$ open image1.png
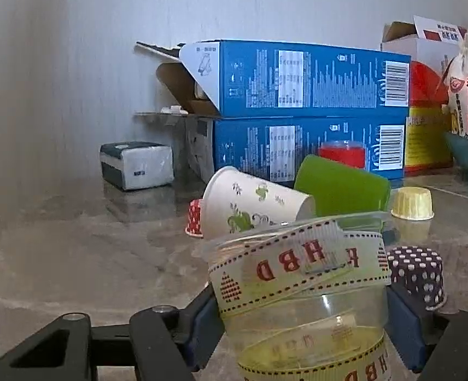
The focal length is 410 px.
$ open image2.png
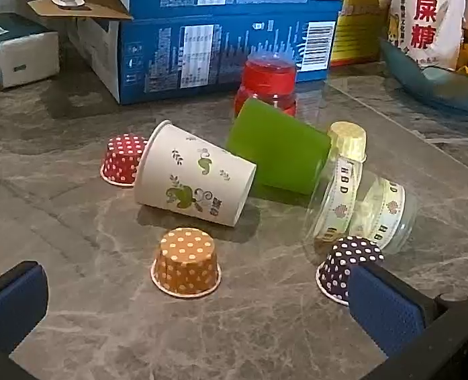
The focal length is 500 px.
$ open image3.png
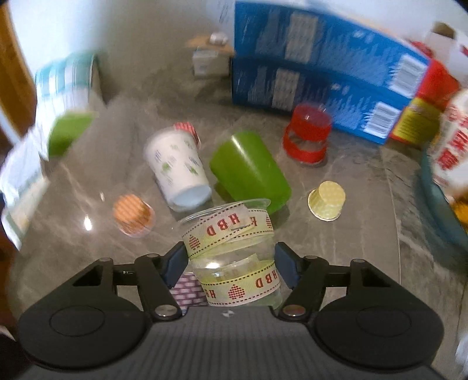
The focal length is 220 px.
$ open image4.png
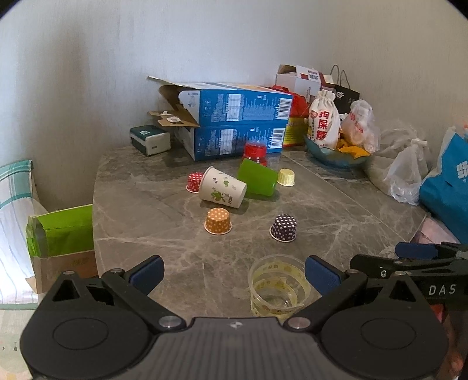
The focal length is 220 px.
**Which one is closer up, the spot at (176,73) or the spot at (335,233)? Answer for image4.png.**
The spot at (335,233)

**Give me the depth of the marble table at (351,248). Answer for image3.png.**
23.9 cm

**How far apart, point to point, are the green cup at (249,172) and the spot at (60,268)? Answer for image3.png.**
27.8 cm

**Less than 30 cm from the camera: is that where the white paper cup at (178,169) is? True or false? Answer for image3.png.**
True

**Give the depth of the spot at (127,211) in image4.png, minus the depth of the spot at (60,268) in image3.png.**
19.3 cm

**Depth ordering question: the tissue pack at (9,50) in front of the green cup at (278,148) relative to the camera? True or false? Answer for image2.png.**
False

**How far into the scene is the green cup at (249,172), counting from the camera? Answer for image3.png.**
22.3 cm

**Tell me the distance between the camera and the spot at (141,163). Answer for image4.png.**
58.4 cm

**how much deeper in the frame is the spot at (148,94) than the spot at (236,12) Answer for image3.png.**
19.5 cm

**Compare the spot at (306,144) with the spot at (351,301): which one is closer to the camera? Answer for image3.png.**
The spot at (351,301)

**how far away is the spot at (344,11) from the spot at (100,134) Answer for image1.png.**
57.8 cm

